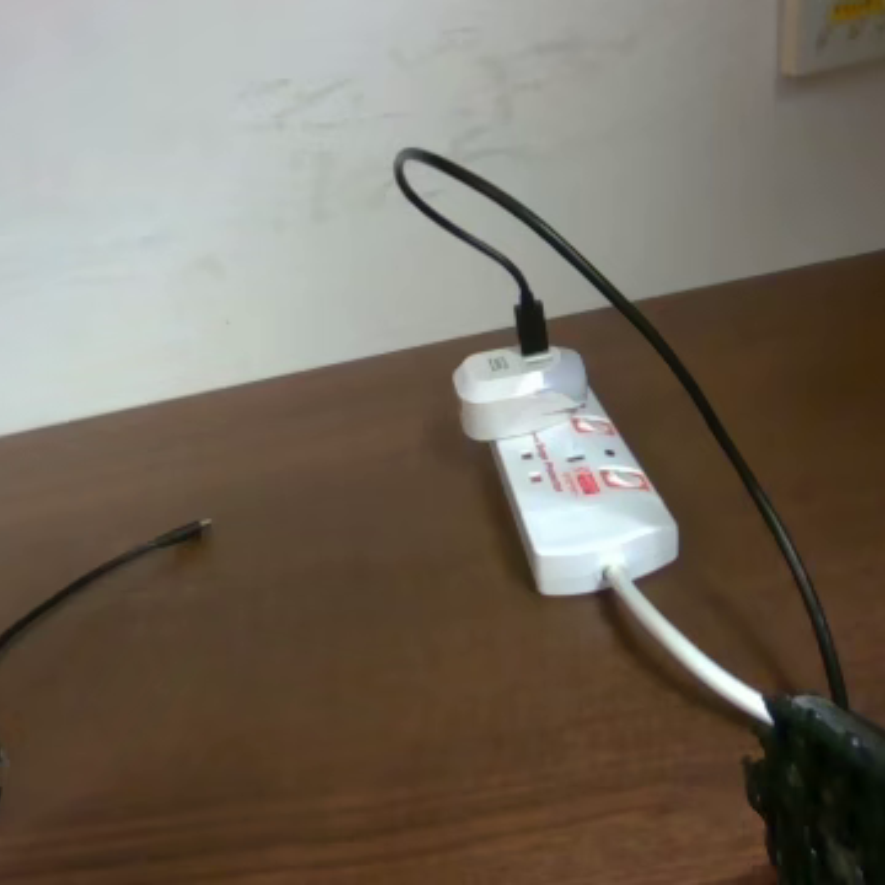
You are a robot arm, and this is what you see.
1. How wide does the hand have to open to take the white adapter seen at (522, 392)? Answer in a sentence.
The white adapter seen at (522, 392) measures 44 millimeters across.
